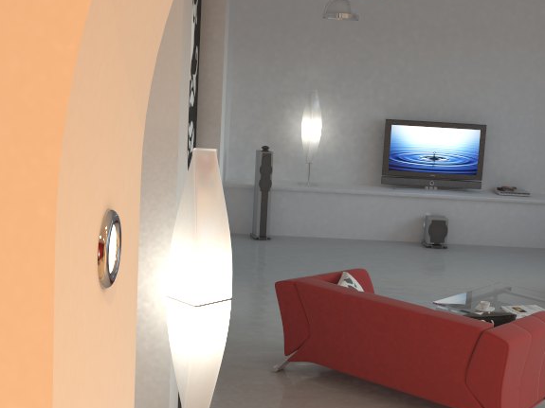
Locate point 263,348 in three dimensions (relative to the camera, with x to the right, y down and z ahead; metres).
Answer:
(-0.06, 1.13, 6.60)

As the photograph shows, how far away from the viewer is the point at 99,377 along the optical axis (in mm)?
1122

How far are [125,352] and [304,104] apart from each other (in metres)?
10.1

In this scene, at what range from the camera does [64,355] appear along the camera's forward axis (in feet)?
3.06

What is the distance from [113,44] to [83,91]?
0.11 meters

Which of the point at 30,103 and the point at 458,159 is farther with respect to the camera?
the point at 458,159

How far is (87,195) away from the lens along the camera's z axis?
3.26 feet

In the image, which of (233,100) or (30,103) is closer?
(30,103)

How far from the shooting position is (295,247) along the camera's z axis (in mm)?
10287

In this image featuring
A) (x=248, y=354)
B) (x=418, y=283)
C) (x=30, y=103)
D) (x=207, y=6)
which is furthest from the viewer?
(x=418, y=283)

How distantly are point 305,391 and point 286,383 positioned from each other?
0.18 meters

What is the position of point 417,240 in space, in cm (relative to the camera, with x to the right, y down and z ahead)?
(191, 49, 1094)

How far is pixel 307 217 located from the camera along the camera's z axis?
1091cm

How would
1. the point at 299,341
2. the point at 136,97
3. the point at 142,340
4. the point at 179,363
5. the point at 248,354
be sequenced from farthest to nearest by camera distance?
the point at 248,354, the point at 299,341, the point at 142,340, the point at 179,363, the point at 136,97

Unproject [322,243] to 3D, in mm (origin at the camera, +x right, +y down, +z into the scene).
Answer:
(635, 501, 10578)

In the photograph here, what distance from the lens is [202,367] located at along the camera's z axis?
412 cm

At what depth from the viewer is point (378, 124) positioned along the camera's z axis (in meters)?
11.3

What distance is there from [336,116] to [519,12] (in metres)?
2.84

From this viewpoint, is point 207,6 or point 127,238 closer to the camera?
point 127,238

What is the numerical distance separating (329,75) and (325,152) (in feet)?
3.43

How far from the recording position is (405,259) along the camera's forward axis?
988 cm

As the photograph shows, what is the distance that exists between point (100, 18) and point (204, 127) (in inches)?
244

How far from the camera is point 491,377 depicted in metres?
4.90
